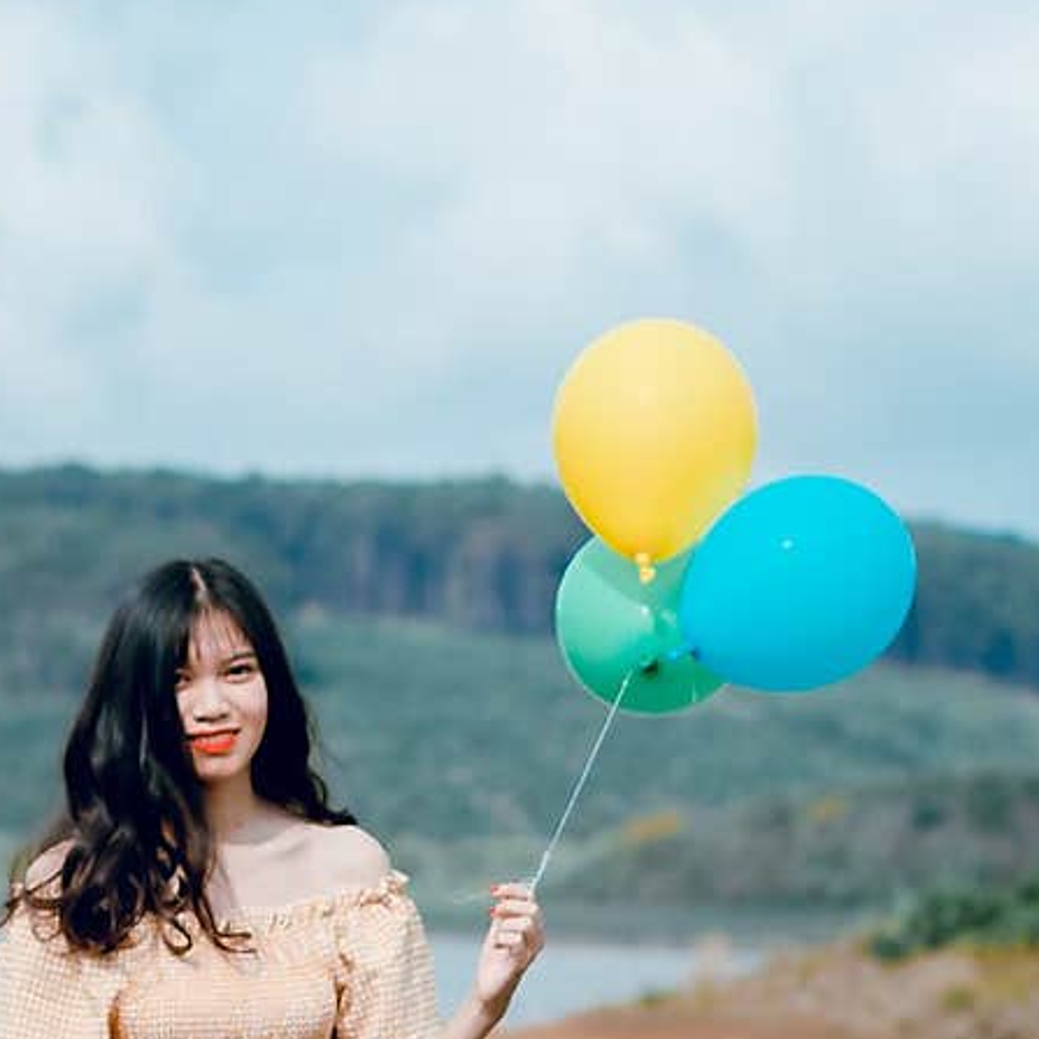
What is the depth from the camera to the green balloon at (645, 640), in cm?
455.1
